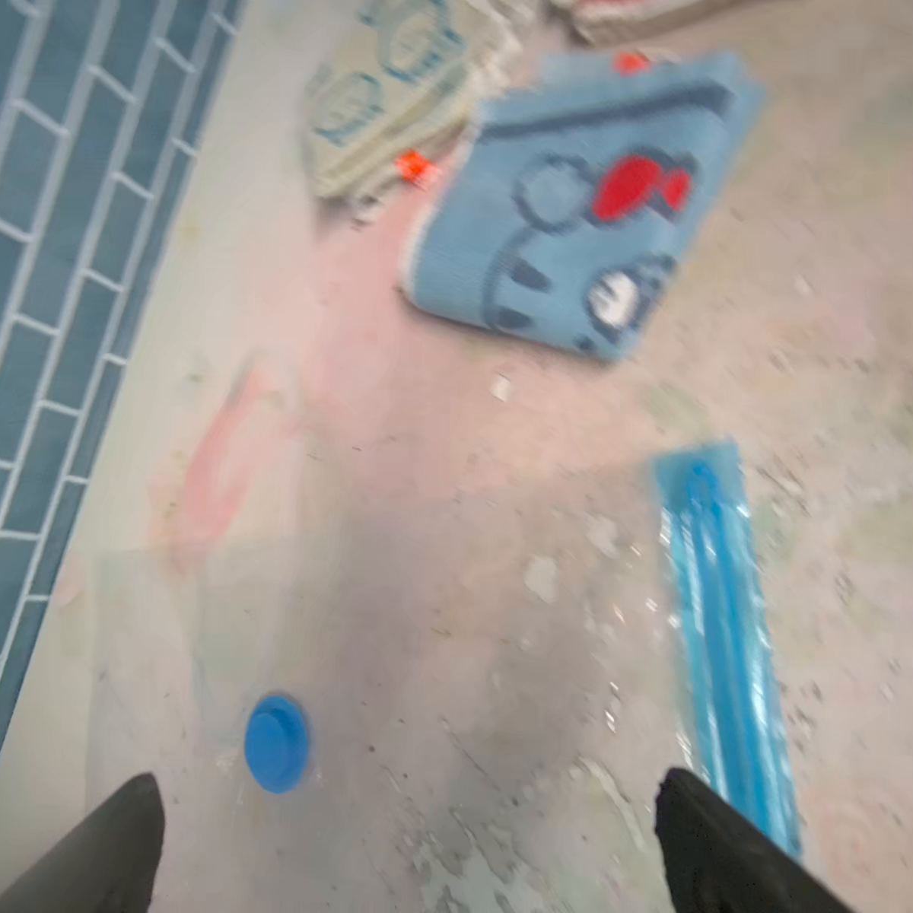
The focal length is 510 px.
[request] In photo terms, if a rope tied to the blue cap at (275, 746) is pulled leftwards, does the blue cap at (275, 746) move away from the centre or toward the centre?
[reply] away from the centre
[request] Would nudging the blue cap at (275, 746) a little to the left in the camera's view make the gap between the blue cap at (275, 746) and the gripper smaller or larger?
[reply] larger
